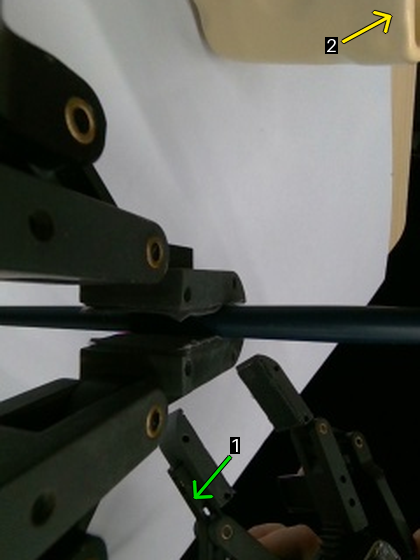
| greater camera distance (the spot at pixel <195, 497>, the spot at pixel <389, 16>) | the spot at pixel <195, 497> |
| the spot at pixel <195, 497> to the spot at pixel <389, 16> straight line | 192 millimetres |
